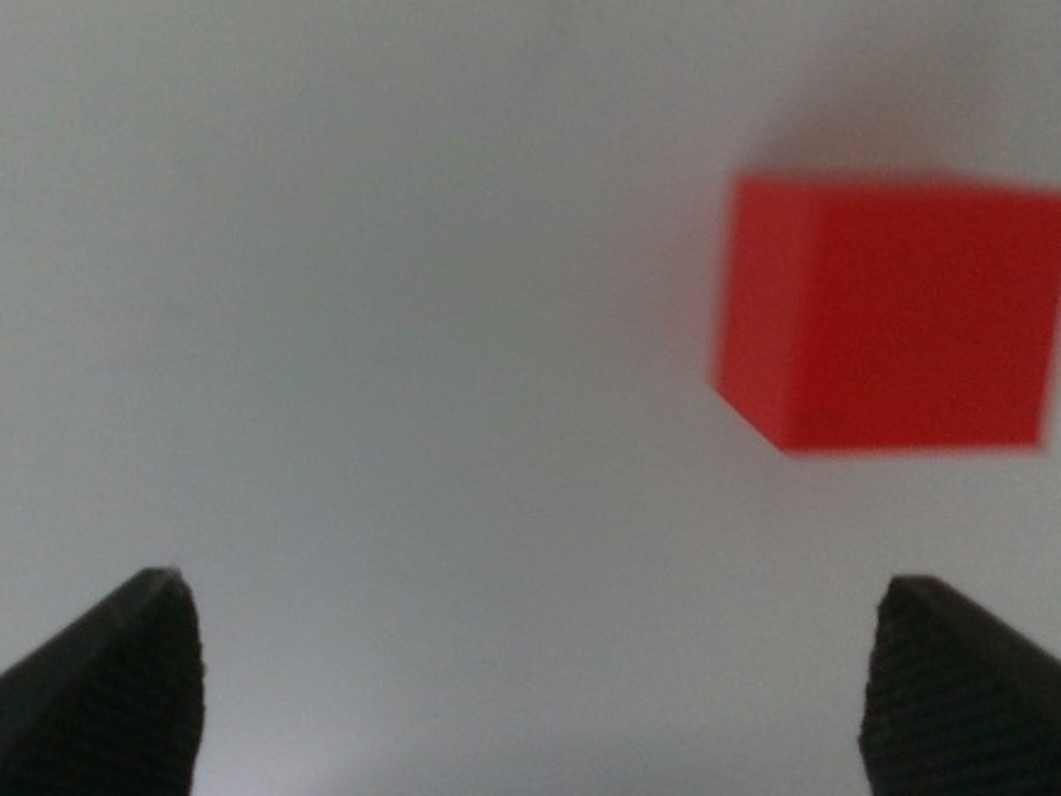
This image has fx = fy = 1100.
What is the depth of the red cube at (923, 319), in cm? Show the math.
Physical span: about 6.4 cm
Edges: (722, 301), (1058, 332)
Span in pixels = sqrt((1058 - 722)^2 + (332 - 301)^2) = 337 px
Depth = focal length * physical span / span in pixels = 1100 * 6.4 / 337 = 20.9 cm
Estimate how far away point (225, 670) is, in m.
0.25
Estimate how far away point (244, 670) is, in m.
0.25
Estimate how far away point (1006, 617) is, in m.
0.26
